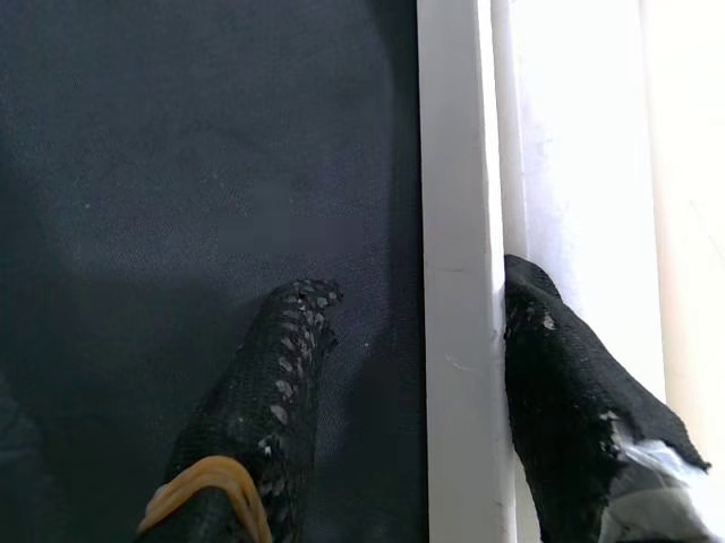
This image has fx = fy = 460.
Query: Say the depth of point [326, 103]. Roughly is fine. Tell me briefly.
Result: Point [326, 103] sits 0.11 metres from the camera.
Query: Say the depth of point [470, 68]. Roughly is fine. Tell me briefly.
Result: Point [470, 68] sits 0.10 metres from the camera.
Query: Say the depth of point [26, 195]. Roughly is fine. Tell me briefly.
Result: Point [26, 195] sits 0.10 metres from the camera.
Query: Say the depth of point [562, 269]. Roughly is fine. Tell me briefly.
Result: Point [562, 269] sits 0.10 metres from the camera.
